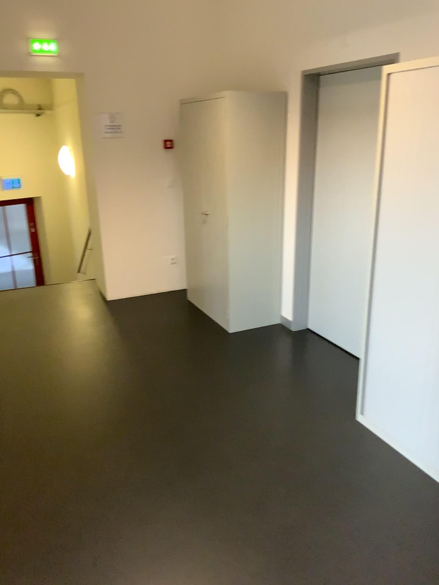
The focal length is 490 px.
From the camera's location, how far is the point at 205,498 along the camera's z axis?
2229 mm

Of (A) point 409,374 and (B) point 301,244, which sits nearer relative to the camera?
(A) point 409,374

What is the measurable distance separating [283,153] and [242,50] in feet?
3.84

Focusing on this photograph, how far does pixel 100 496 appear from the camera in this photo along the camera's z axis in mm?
2244

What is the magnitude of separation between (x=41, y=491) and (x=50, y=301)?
290cm

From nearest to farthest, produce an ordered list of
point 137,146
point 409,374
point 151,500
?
point 151,500 < point 409,374 < point 137,146

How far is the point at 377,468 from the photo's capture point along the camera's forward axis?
7.93ft

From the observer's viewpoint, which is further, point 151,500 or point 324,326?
point 324,326

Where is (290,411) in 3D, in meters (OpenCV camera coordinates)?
(0.43, 0.75, 2.92)

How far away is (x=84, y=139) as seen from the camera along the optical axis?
455cm

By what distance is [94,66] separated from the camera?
14.2ft

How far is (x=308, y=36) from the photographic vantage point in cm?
340

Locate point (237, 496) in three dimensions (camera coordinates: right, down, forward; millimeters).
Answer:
(89, 968, 2244)

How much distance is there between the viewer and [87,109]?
14.6ft

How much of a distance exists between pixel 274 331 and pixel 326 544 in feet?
7.31

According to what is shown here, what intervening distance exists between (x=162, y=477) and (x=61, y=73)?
3472 mm

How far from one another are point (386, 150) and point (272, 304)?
2.10 m

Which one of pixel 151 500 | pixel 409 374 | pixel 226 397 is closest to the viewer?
pixel 151 500

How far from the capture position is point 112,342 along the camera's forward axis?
12.8 feet

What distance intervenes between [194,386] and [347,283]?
1356 mm

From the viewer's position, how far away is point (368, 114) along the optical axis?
10.2 feet

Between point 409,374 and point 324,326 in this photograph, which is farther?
point 324,326

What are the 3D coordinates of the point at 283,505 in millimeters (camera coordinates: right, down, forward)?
(292, 984, 2186)
